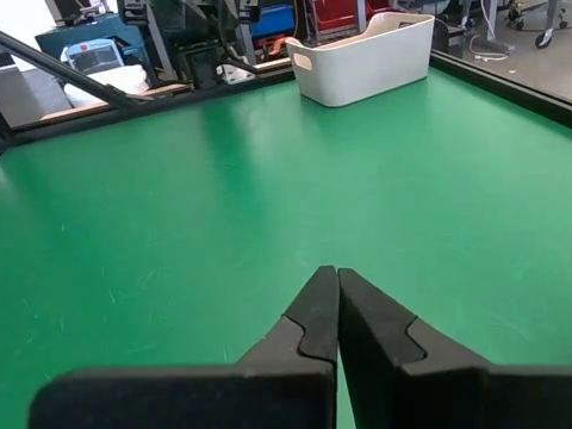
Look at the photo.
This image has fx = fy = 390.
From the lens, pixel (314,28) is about 297 cm away.
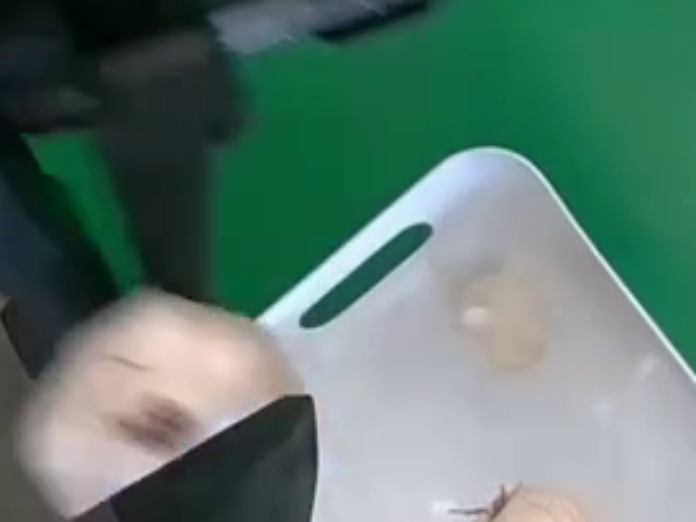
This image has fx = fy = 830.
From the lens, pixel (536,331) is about 31 cm away.
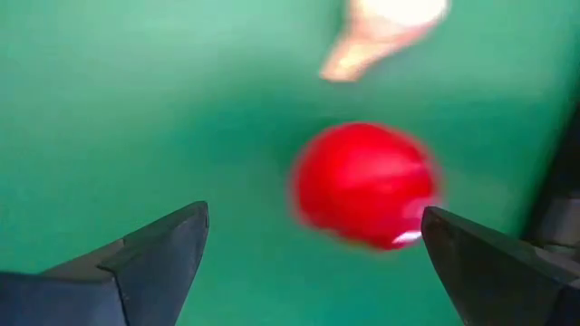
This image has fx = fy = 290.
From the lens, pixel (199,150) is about 17 cm away.
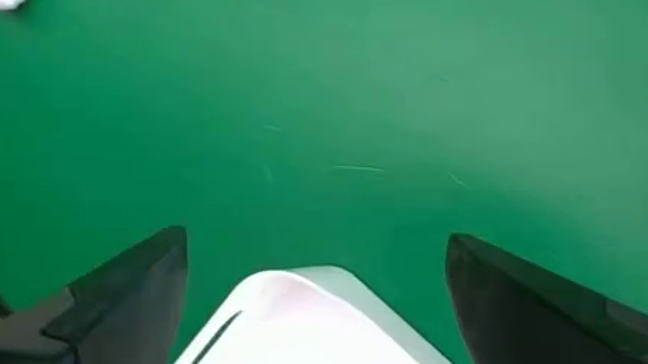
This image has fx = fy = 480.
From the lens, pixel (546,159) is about 25 cm away.
